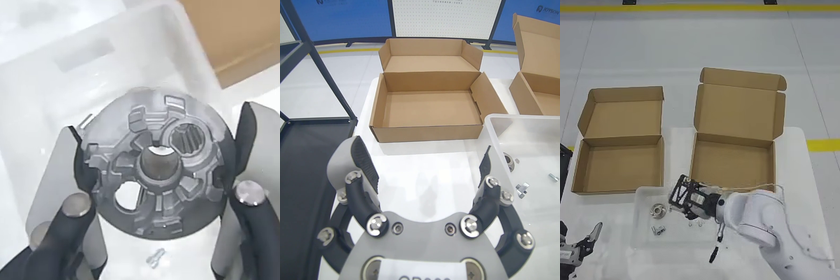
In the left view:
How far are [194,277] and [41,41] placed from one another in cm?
32.7

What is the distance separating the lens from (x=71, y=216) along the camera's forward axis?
0.292 feet

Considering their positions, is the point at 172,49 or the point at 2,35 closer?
the point at 172,49

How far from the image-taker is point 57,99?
14.84 inches

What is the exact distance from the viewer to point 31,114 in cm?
38.0

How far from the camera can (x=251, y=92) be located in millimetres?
338

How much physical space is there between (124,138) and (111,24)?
0.203m

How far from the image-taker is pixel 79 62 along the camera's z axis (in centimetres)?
34.7

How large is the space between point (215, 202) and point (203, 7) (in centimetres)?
31.2

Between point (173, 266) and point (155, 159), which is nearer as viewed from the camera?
point (155, 159)

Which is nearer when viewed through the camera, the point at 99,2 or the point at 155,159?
the point at 155,159

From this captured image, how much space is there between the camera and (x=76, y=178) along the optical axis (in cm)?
10.3

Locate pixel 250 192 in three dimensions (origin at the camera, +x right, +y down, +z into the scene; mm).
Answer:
(31, 16, 86)

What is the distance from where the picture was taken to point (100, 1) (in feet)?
1.267

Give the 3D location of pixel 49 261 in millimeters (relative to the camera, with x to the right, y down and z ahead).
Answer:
(-21, 29, 78)

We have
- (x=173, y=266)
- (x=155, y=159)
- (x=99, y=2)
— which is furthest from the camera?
(x=99, y=2)

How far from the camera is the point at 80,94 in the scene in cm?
37.3

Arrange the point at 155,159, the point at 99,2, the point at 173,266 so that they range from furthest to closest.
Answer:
the point at 99,2
the point at 173,266
the point at 155,159

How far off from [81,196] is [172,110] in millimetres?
43

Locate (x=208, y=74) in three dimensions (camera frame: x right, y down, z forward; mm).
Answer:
(57, -53, 253)

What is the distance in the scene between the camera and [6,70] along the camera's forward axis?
0.305m

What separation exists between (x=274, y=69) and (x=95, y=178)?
29.5cm

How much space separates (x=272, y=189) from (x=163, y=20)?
24.3 centimetres
